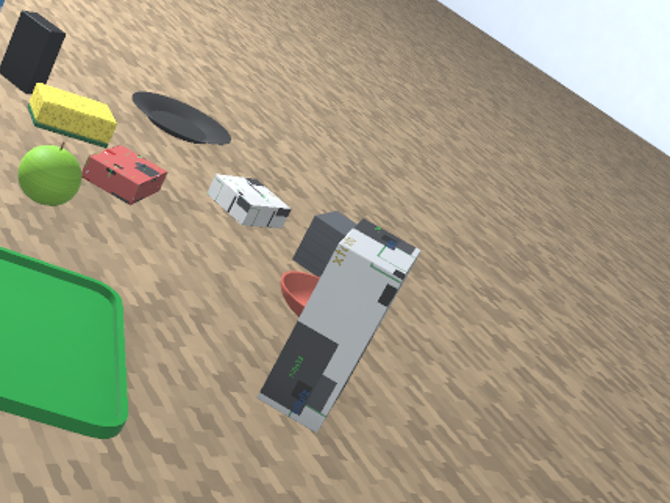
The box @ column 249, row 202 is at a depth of 139 centimeters.
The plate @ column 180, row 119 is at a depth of 165 centimeters.
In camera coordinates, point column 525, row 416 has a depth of 128 centimeters.
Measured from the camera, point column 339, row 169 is 182 centimeters away.
